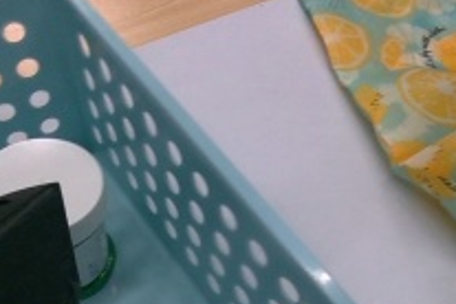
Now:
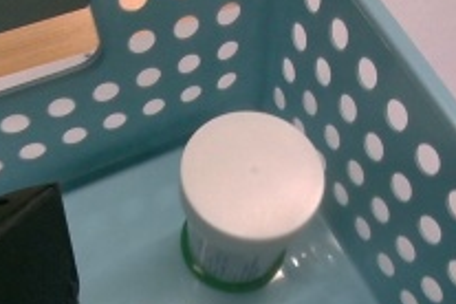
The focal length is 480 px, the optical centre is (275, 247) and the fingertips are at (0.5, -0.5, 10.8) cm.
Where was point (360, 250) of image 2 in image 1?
[175, 248]
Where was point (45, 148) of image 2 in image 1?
out of view
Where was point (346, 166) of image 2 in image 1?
[145, 178]
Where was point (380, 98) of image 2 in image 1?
[139, 113]
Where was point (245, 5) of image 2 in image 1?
[42, 59]
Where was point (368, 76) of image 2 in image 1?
[128, 98]
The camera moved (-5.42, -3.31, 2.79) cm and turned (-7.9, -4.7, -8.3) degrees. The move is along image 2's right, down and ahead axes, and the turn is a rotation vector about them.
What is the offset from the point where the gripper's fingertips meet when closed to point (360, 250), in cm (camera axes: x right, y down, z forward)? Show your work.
In image 1: (175, 248)
Lens distortion: small
Corrected for the turn = (175, 248) rotated by (7.9, 4.7, 8.3) degrees = (220, 170)
Parallax in x = 220 - 360 = -140 px
Pixels from centre = 220 - 275 = -55 px
Depth = (focal length · move right - pixels from centre · move ahead) / parallax = (480 · (-5.42) - (-55) · 2.79) / (-140) = (-2601.6 - (-153.45)) / (-140) = -2448.15 / (-140) = 17.5 cm
Right of the camera = (x - centre x) · depth / focal length = (360 - 275) · 17.5 / 480 = 3.1 cm
Down from the camera = (y - centre y) · depth / focal length = (250 - 247) · 17.5 / 480 = 0.1 cm
From the fingertips = (right, down, depth) - fingertips = (3.1, 0.1, 17.5) - (0.5, -0.5, 10.8) = (2.6, 0.6, 6.7) cm
Would the fingertips close on that exact spot? no
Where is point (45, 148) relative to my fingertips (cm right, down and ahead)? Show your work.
In image 1: out of view, so can't triangulate
Depth ≈ 16.4 cm
Right of the camera = (x - centre x) · depth / focal length = (45 - 275) · 16.4 / 480 = -7.9 cm
Down from the camera = (y - centre y) · depth / focal length = (148 - 247) · 16.4 / 480 = -3.4 cm
From the fingertips = (right, down, depth) - fingertips = (-7.9, -3.4, 16.4) - (0.5, -0.5, 10.8) = (-8.4, -2.9, 5.6) cm
Would the fingertips close on that exact spot? no
